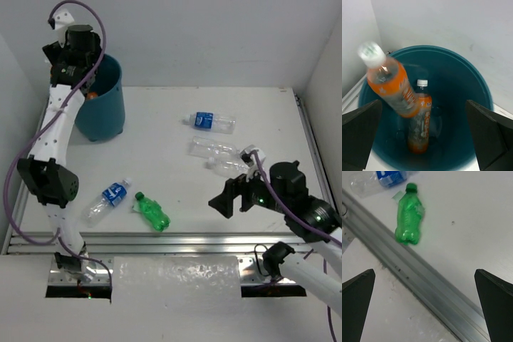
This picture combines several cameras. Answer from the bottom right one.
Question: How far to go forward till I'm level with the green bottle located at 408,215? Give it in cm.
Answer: 24.2 centimetres.

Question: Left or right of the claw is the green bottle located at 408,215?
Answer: Left.

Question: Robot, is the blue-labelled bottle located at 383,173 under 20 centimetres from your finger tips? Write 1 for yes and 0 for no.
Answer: 0

